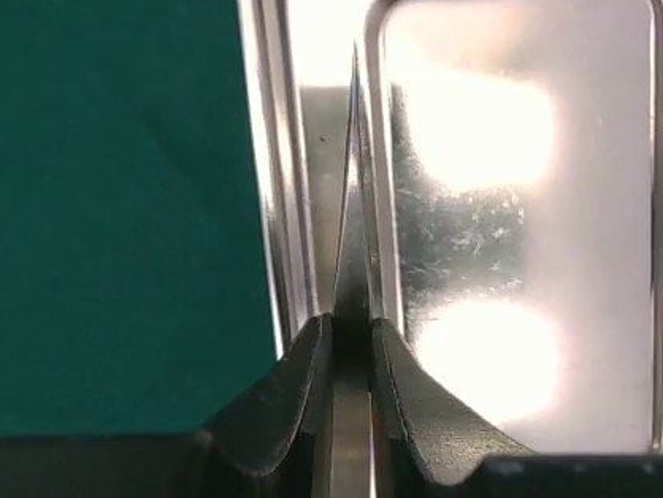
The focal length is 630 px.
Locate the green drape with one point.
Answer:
(29, 105)

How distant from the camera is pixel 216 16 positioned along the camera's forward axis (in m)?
0.20

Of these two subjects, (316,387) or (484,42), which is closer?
(316,387)

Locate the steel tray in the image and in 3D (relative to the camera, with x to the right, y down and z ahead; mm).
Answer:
(552, 153), at (72, -31, 201)

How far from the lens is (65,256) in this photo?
0.690 ft

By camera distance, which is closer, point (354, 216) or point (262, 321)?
point (354, 216)

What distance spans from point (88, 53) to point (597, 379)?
20.1cm

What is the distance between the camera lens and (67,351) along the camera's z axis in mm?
216

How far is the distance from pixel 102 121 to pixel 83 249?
43 mm

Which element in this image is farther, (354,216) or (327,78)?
(327,78)

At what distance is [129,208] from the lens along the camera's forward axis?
0.21 m

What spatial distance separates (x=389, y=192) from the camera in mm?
205

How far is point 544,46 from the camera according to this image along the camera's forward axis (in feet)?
0.64

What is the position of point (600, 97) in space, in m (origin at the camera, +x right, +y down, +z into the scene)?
(0.087, -0.049, 0.198)

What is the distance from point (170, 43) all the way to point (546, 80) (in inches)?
4.70

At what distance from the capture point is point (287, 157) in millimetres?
202

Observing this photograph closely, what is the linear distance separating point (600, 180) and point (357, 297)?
4.34 inches

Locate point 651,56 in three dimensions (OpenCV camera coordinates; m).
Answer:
(0.102, -0.062, 0.195)

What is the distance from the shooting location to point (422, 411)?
0.09 metres

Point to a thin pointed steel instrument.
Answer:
(356, 184)
